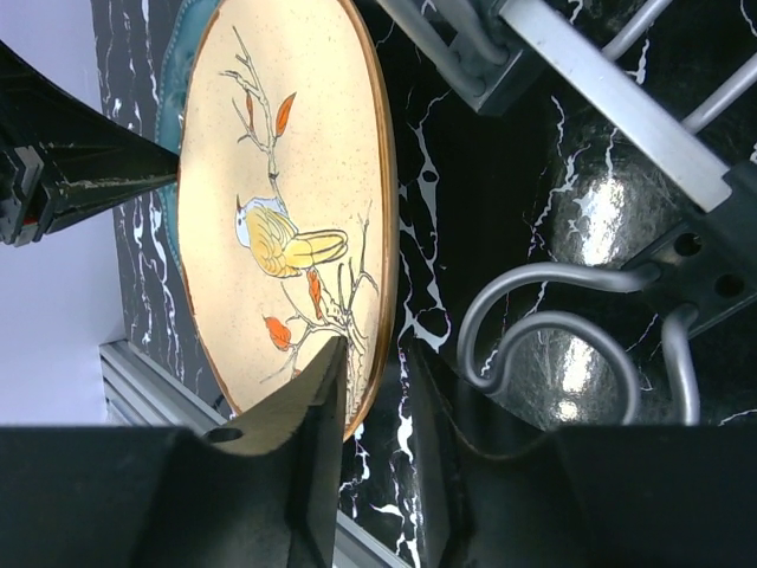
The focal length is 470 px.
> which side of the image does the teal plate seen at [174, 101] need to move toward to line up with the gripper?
right
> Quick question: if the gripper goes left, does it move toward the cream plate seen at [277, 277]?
yes
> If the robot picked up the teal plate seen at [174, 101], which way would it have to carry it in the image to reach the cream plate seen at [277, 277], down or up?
down
